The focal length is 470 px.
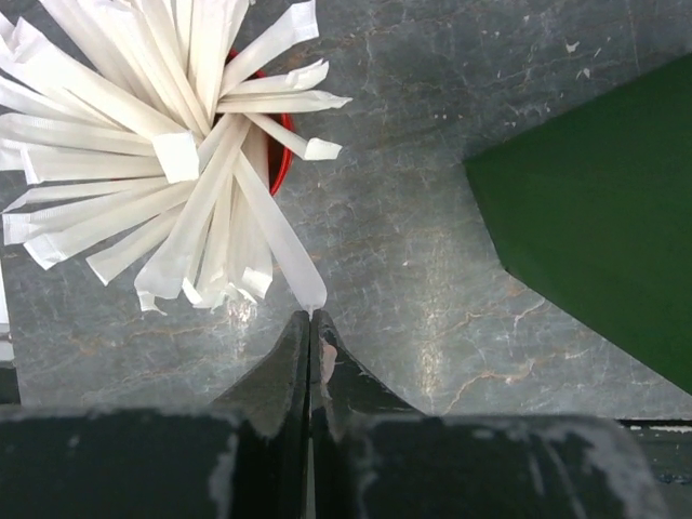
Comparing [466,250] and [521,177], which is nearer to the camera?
[521,177]

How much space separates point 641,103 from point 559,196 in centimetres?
12.7

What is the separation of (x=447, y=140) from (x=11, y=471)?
0.414 meters

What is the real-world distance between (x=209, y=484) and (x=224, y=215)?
0.194 m

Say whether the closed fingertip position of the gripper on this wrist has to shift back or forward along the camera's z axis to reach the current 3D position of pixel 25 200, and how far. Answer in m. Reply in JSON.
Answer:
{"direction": "forward", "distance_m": 0.043}

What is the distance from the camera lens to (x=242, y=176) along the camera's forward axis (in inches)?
8.87

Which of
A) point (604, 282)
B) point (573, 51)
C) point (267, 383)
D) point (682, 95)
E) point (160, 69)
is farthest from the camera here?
point (573, 51)

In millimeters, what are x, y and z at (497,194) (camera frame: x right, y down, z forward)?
(113, -49, 358)

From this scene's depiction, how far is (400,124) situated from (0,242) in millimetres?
372

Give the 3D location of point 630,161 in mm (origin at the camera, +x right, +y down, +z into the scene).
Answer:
(135, -47, 229)

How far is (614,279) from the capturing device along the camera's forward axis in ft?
0.815

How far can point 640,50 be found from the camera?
407 mm

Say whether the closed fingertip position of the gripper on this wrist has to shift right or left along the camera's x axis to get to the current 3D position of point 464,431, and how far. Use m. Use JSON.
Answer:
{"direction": "right", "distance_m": 0.020}

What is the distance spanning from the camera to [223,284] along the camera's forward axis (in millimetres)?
202

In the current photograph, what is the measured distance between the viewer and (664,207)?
186mm

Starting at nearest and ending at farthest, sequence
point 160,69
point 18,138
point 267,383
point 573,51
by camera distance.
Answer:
point 267,383, point 18,138, point 160,69, point 573,51

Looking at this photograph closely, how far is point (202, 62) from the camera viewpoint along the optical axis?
0.223 metres

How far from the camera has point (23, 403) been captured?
0.438 metres

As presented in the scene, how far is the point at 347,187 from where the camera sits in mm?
414

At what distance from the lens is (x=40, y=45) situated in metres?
0.173

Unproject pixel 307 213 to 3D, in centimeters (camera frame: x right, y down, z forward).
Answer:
(-3.5, -4.1, 41.7)

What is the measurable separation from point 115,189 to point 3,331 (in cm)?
31.2

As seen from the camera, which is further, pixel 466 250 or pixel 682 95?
pixel 466 250

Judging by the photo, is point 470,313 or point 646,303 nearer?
point 646,303

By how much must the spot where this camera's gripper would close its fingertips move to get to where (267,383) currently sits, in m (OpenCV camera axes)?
(-0.003, 0.004, -0.062)

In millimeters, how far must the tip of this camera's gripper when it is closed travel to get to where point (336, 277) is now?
284

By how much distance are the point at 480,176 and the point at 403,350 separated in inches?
7.05
